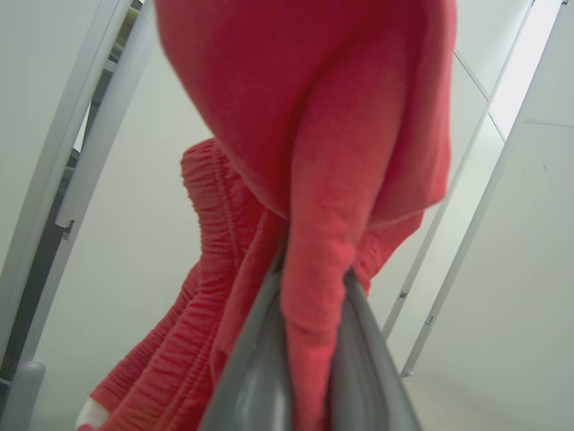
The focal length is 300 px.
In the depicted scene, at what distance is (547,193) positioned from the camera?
2.568 feet

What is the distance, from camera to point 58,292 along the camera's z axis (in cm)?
49.2

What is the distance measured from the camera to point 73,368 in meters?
0.540

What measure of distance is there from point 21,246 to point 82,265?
0.085 m

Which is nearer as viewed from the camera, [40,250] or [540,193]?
[40,250]

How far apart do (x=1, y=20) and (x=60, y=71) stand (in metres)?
0.079

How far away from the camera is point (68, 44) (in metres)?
0.405

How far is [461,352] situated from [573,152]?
0.692m

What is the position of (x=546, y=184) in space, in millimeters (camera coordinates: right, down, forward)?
(777, -93, 791)

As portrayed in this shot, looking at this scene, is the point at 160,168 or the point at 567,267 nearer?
the point at 160,168

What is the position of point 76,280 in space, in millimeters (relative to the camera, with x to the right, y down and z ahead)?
(-345, 107, 502)

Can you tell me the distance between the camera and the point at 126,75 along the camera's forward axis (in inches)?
17.79

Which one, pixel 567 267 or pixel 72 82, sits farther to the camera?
pixel 567 267

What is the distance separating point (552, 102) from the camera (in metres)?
0.816

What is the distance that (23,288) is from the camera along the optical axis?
0.464m

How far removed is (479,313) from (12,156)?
44.51 inches

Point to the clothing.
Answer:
(304,120)

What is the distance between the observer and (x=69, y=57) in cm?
40.9
